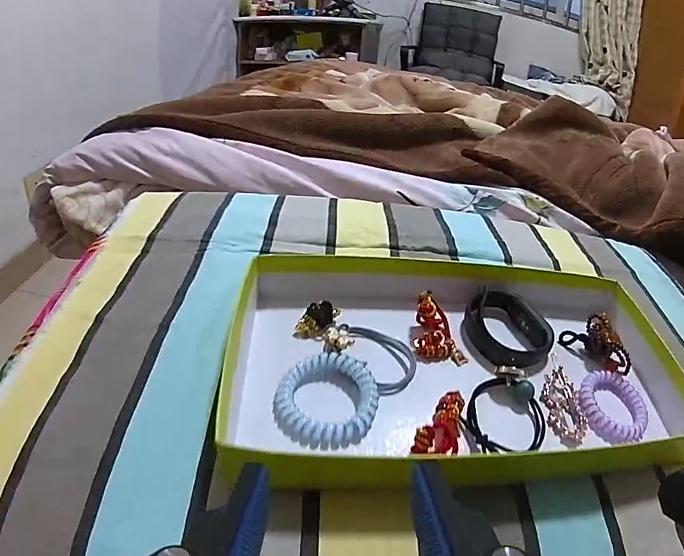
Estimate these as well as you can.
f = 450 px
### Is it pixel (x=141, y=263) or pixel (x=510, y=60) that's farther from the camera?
Pixel (x=510, y=60).

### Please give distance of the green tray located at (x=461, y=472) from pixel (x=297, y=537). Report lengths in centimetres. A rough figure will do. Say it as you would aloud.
Eight centimetres.

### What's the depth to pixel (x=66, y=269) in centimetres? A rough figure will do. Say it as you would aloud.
One hundred twenty-four centimetres.

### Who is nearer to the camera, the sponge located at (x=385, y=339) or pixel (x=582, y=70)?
No sponge in view.

